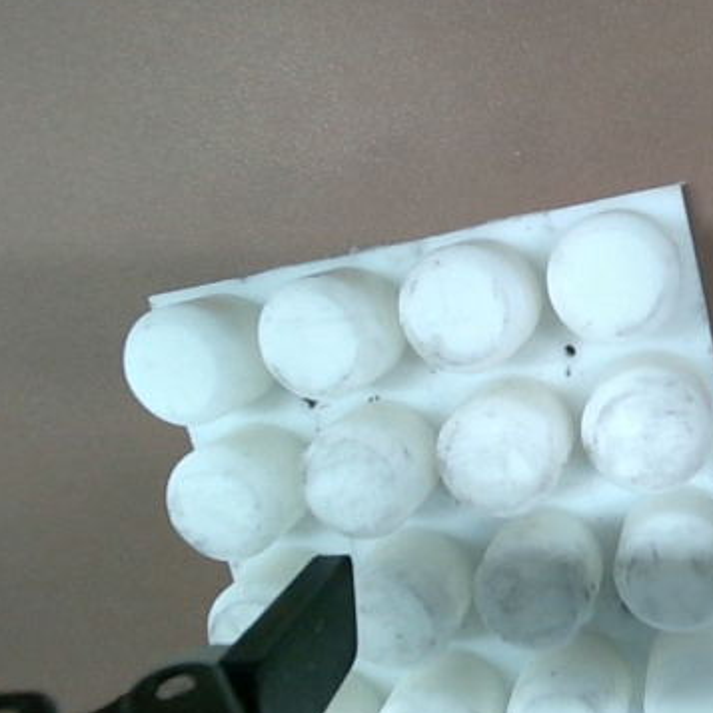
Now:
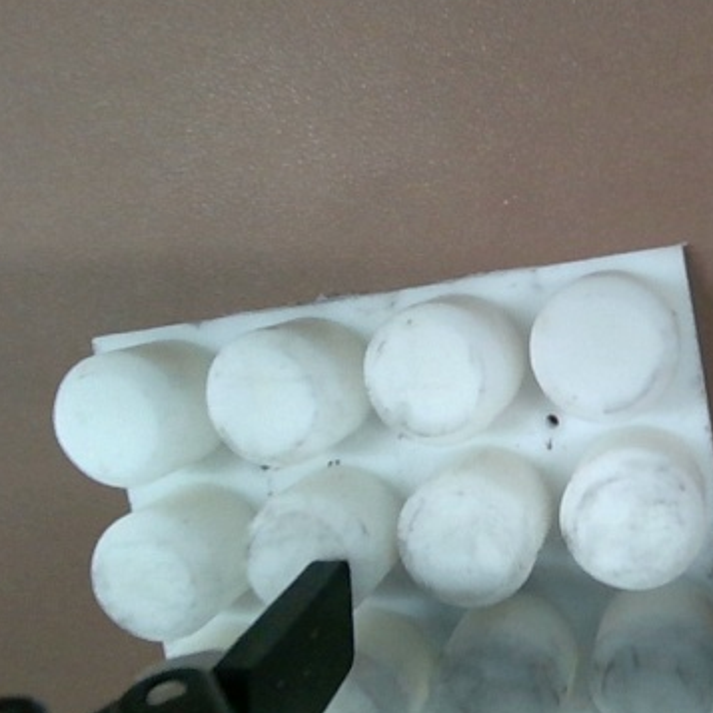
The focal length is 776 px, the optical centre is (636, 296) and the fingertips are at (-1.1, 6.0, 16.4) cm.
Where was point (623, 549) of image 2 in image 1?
[639, 456]
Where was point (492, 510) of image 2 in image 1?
[520, 428]
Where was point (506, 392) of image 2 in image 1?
[527, 323]
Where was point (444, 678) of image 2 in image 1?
[486, 579]
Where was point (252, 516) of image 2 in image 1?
[305, 447]
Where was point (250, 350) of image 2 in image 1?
[296, 295]
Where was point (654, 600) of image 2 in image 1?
[669, 501]
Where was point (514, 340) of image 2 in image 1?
[532, 277]
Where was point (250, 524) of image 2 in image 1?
[304, 453]
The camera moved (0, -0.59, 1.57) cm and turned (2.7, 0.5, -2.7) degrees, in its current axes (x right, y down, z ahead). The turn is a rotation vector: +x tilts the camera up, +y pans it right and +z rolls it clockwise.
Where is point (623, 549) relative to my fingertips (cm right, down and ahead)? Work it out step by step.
In image 1: (639, 456)
Lens distortion: small
Corrected for the turn = (639, 456) rotated by (-2.7, -0.5, 2.7) degrees = (624, 494)
Disparity in y = 494 - 549 = -55 px
Pixels from centre = 494 - 296 = 198 px
Depth = (focal length * move down - pixels from centre * move ahead) / disparity = (776 * (-0.59) - 198 * 1.57) / (-55) = (-457.84 - 310.86) / (-55) = -768.7 / (-55) = 14.0 cm
Right of the camera = (x - centre x) * depth / focal length = (623 - 636) * 14.0 / 776 = -0.2 cm
Down from the camera = (y - centre y) * depth / focal length = (549 - 296) * 14.0 / 776 = 4.6 cm
Offset = (right, down, depth) - fingertips = (-0.2, 4.6, 14.0) - (-1.1, 6.0, 16.4) = (0.9, -1.4, -2.4) cm
Between the fingers? maybe
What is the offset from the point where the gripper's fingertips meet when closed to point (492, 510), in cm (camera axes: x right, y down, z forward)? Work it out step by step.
In image 1: (520, 428)
Lens distortion: small
Corrected for the turn = (520, 428) rotated by (-2.7, -0.5, 2.7) degrees = (505, 460)
Disparity in y = 460 - 510 = -50 px
Pixels from centre = 460 - 296 = 164 px
Depth = (focal length * move down - pixels from centre * move ahead) / disparity = (776 * (-0.59) - 164 * 1.57) / (-50) = (-457.84 - 257.48) / (-50) = -715.32 / (-50) = 14.3 cm
Right of the camera = (x - centre x) * depth / focal length = (492 - 636) * 14.3 / 776 = -2.7 cm
Down from the camera = (y - centre y) * depth / focal length = (510 - 296) * 14.3 / 776 = 3.9 cm
Offset = (right, down, depth) - fingertips = (-2.7, 3.9, 14.3) - (-1.1, 6.0, 16.4) = (-1.6, -2.1, -2.1) cm
Between the fingers? no
